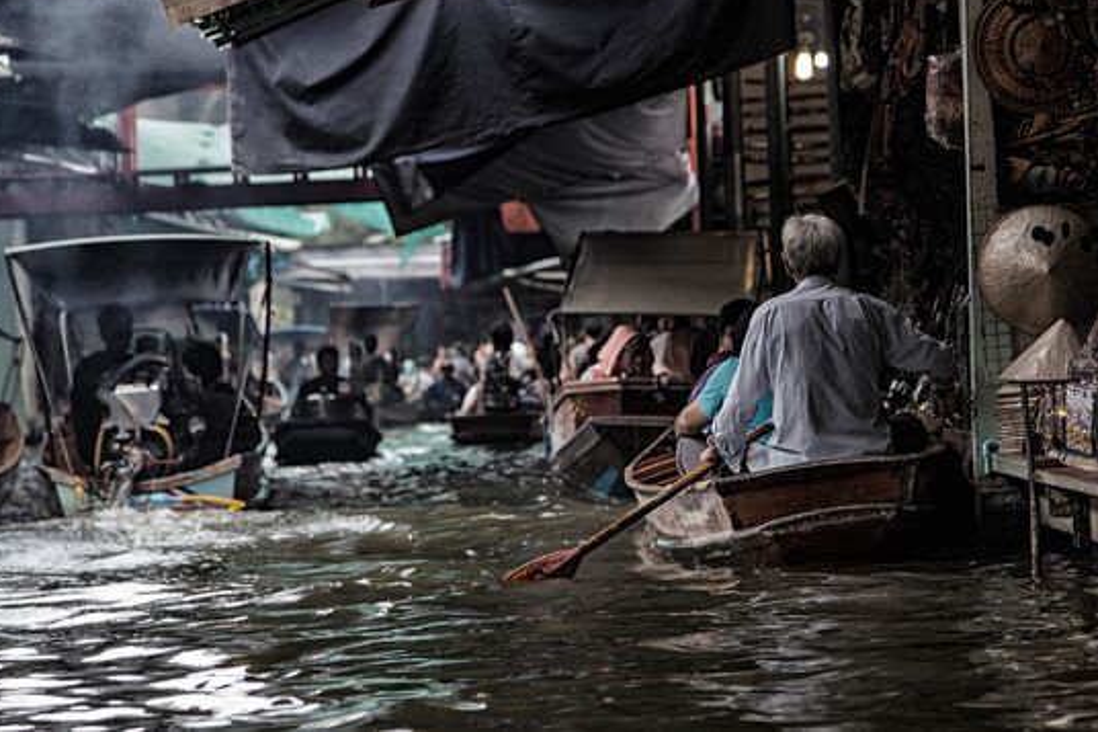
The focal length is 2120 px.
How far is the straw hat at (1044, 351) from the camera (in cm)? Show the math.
Opposite edges: (1004, 383), (1069, 323)
True size ≈ 36.5 cm
Apparent size = √((1069 - 1004)² + (383 - 323)²) = 88 px
Depth = focal length × true size / apparent size = 2120 × 36.5 / 88 = 879.3 cm
